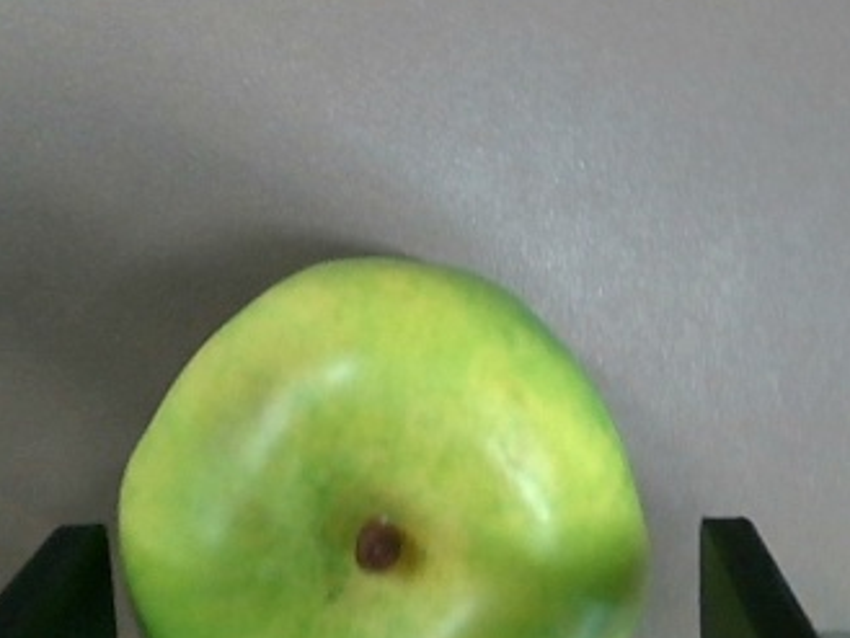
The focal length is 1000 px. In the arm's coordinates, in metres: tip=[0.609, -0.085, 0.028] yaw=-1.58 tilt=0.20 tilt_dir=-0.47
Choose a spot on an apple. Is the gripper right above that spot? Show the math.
Apple: at (383, 523)
Going straight down, the gripper lands at: (407, 540)
Offset right in the picture ≈ -0.004 m
Offset up in the picture ≈ 0.015 m
Picture right, in the arm's axes = (cos(yaw), sin(yaw)) = (cos(-1.58), sin(-1.58)) = (-0.009, -1.000)
Picture up, in the arm's axes = (-sin(yaw), cos(yaw)) = (1.000, -0.009)
Move = offset right · picture right + offset up · picture up = -0.004 · (-0.009, -1.000) + 0.015 · (1.000, -0.009) = (0.015, 0.004) m
Target = tip + move = (0.609, -0.085) + (0.015, 0.004) = (0.624, -0.081) m
Length of the move = √(0.015² + 0.004²) = 0.016 m
Lined up (within 0.02 m)? 0.016 < 0.02, so yes
